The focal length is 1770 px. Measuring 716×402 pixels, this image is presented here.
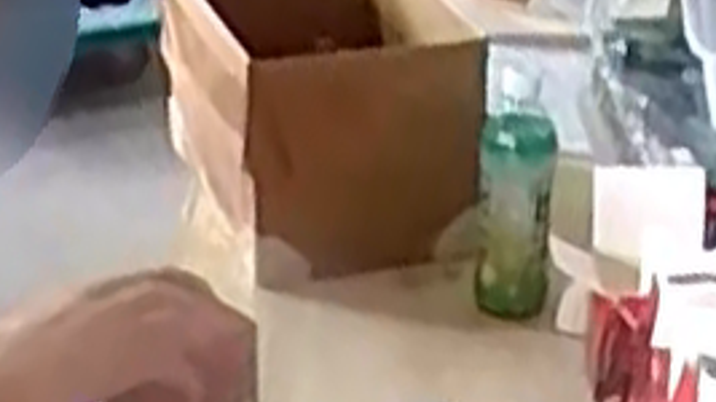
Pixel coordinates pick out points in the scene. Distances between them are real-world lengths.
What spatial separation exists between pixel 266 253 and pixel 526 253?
23.6 cm

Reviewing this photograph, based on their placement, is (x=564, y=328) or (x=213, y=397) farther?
(x=564, y=328)

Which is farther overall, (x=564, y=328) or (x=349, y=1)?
(x=349, y=1)

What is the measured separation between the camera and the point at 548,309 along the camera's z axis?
1.488 metres

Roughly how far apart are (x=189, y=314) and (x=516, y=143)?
33.7cm

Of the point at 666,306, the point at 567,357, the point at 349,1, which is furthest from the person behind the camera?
the point at 349,1

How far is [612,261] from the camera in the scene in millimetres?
1352

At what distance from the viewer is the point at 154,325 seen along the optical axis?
127.2 cm

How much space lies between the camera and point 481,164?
1505 millimetres

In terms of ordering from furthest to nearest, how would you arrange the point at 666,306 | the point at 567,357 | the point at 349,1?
the point at 349,1, the point at 567,357, the point at 666,306

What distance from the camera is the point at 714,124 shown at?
1.509m

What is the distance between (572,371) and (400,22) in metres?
0.401

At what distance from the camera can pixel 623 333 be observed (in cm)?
139.3

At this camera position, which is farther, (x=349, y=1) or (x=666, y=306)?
(x=349, y=1)

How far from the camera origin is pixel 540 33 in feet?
8.487

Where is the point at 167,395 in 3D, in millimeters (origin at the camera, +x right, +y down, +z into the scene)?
(-134, 137, 1265)

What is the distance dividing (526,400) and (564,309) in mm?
100

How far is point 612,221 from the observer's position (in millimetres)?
1352

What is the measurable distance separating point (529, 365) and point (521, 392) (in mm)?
83

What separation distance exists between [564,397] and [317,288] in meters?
0.254

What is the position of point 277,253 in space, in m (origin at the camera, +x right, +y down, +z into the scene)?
(-0.071, 0.046, 1.579)

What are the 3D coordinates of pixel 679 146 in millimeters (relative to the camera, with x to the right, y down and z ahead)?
(270, -46, 1471)

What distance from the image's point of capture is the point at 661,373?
1.285 m
